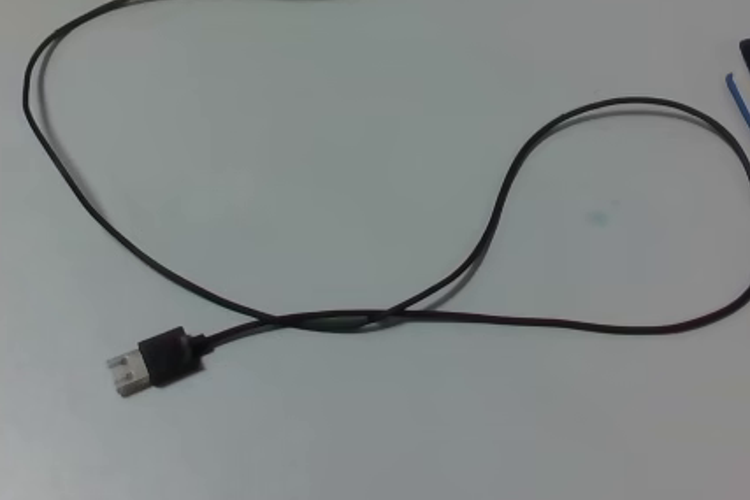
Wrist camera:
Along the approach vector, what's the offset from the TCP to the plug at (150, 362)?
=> 8.1in
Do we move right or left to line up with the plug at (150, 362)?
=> left
